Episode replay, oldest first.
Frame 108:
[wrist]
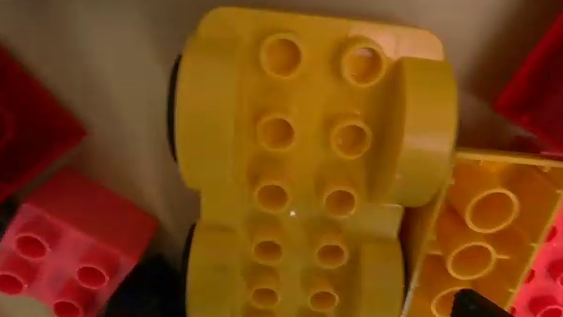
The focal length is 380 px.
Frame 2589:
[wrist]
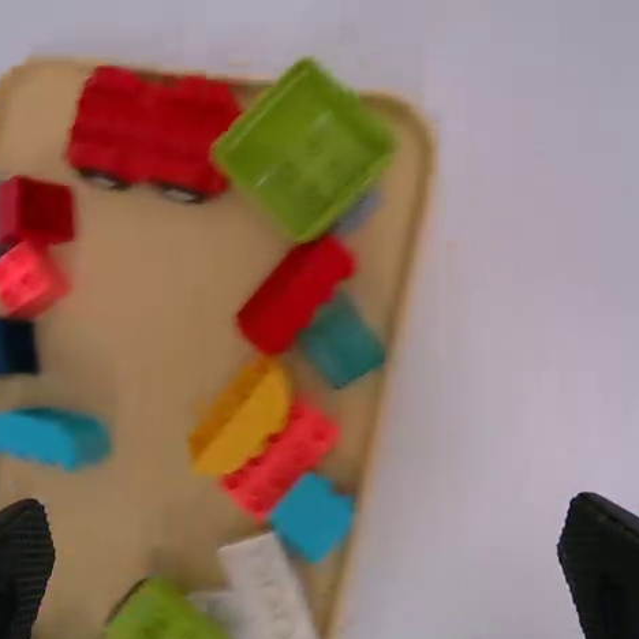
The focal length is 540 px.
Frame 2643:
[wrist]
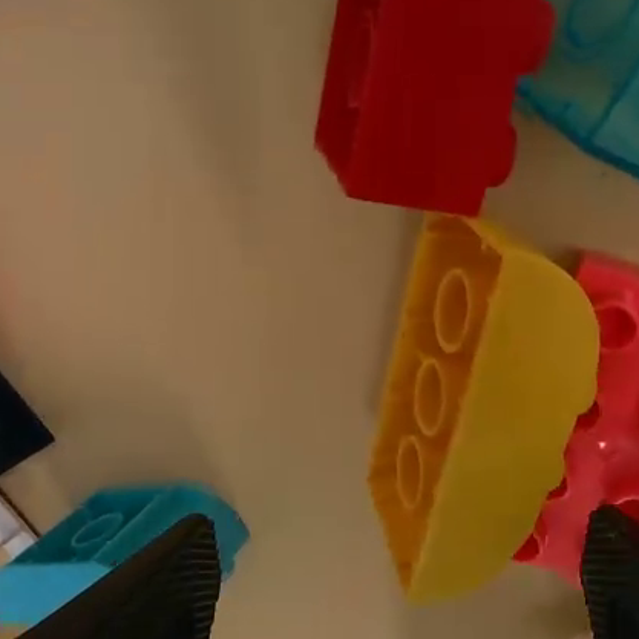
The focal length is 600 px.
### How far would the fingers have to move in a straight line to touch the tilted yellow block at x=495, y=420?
approx. 2.7 cm

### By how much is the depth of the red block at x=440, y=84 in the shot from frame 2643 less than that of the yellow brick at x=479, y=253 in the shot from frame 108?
2.6 cm

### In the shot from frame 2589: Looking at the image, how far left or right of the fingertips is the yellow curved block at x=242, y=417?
left: 3.0 cm

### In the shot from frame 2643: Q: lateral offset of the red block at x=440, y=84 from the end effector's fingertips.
right: 0.5 cm

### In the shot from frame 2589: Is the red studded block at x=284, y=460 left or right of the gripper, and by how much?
left: 1.1 cm

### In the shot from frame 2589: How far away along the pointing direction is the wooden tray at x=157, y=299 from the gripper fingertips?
approx. 20.7 cm

